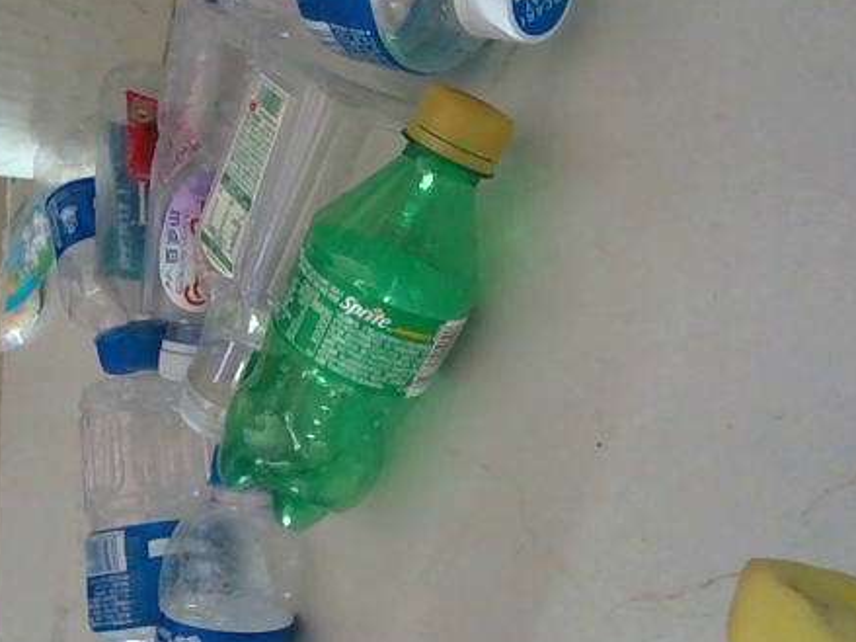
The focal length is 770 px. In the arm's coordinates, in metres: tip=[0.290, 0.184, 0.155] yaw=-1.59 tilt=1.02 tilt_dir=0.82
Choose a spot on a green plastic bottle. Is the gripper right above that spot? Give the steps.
Green plastic bottle: pixel (365, 321)
Going straight down, the gripper lands at: (803, 513)
Gap right in the picture ≈ -0.100 m
Gap up in the picture ≈ 0.052 m
Picture right, in the arm's axes = (cos(yaw), sin(yaw)) = (cos(-1.59), sin(-1.59)) = (-0.019, -1.000)
Picture up, in the arm's axes = (-sin(yaw), cos(yaw)) = (1.000, -0.019)
Move = gap right × picture right + gap up × picture up = -0.100 × (-0.019, -1.000) + 0.052 × (1.000, -0.019) = (0.054, 0.099) m
New position = tip + move = (0.290, 0.184) + (0.054, 0.099) = (0.344, 0.283) m
Distance to move = √(0.054² + 0.099²) = 0.113 m
Lined up (within 0.02 m)? 0.113 ≥ 0.02, so no
